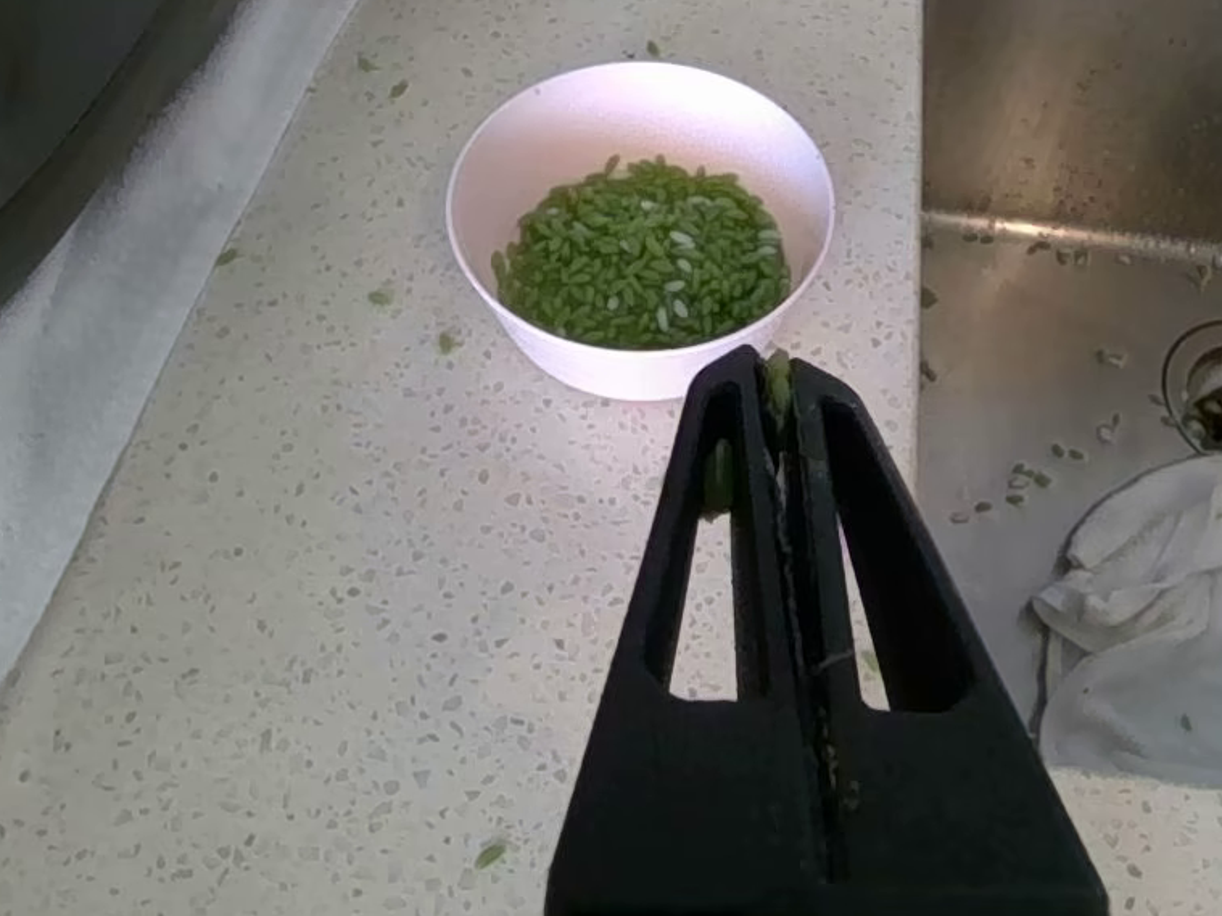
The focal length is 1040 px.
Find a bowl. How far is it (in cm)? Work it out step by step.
Pixel: (625, 108)
Edge pixels: (497, 316), (793, 119)
Size in the image = √((793 − 497)² + (316 − 119)²) = 356 px
Physical size ≈ 12.3 cm
Depth = focal length × physical size ÷ size in the image = 1040 × 12.3 ÷ 356 = 35.9 cm
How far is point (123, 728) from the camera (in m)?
0.301
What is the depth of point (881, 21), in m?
0.459
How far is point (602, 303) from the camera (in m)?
0.363
